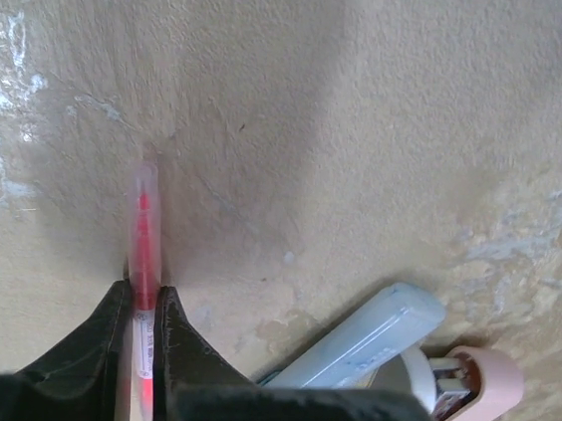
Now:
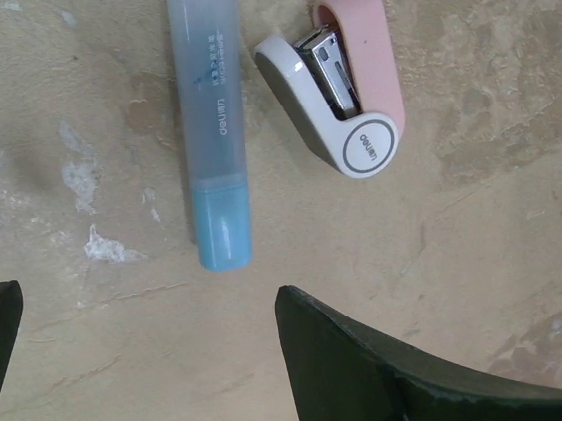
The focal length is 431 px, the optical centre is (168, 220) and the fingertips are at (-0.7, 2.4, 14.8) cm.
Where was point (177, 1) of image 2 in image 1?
[388, 312]
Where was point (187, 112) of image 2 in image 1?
[314, 362]
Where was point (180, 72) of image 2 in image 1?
[337, 339]
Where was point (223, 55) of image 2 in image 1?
[381, 359]
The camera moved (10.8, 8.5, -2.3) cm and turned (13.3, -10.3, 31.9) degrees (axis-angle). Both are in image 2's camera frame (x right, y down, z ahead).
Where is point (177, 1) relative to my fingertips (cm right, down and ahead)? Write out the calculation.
In image 1: (388, 312)
Lens distortion: small
Without the rotation = (388, 312) rotated by (-13.3, 10.3, -31.9) degrees = (556, 255)
Shift in x = 556 - 177 = 379 px
Pixels from centre = 556 - 168 = 388 px
Depth = (focal length × move right - pixels from centre × move ahead) / shift = (431 × 10.8 - 388 × (-2.3)) / 379 = (4654.8 - (-892.4)) / 379 = 5547.2 / 379 = 14.6 cm
Right of the camera = (x - centre x) × depth / focal length = (177 - 168) × 14.6 / 431 = 0.3 cm
Down from the camera = (y - centre y) × depth / focal length = (1 - 220) × 14.6 / 431 = -7.4 cm
From the fingertips = (right, down, depth) - fingertips = (0.3, -7.4, 14.6) - (-0.7, 2.4, 14.8) = (1.0, -9.8, -0.2) cm
Between the fingers? no
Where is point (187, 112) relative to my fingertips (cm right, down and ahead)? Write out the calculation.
In image 1: (314, 362)
Lens distortion: small
Without the rotation = (314, 362) rotated by (-13.3, 10.3, -31.9) degrees = (518, 353)
Shift in x = 518 - 187 = 331 px
Pixels from centre = 518 - 168 = 350 px
Depth = (focal length × move right - pixels from centre × move ahead) / shift = (431 × 10.8 - 350 × (-2.3)) / 331 = (4654.8 - (-805)) / 331 = 5459.8 / 331 = 16.5 cm
Right of the camera = (x - centre x) × depth / focal length = (187 - 168) × 16.5 / 431 = 0.7 cm
Down from the camera = (y - centre y) × depth / focal length = (112 - 220) × 16.5 / 431 = -4.1 cm
From the fingertips = (right, down, depth) - fingertips = (0.7, -4.1, 16.5) - (-0.7, 2.4, 14.8) = (1.4, -6.5, 1.7) cm
Between the fingers? no
